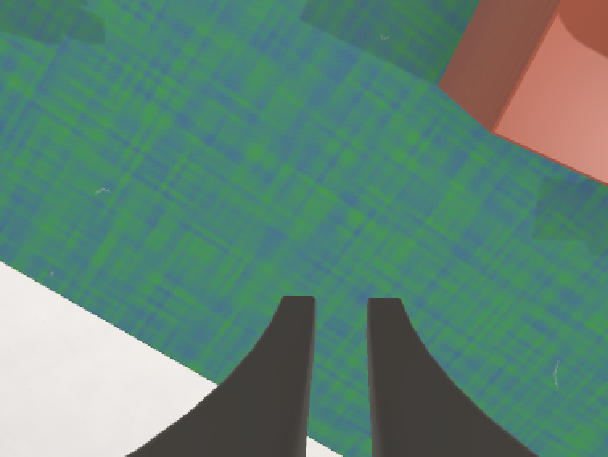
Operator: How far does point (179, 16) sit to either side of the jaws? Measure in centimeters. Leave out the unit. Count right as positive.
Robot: -7
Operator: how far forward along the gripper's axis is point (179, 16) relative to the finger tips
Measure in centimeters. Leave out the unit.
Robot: 15
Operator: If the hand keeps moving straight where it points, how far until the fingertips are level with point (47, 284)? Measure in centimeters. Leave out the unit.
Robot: 15
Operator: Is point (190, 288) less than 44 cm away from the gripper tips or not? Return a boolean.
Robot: True
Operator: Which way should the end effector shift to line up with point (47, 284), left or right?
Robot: left
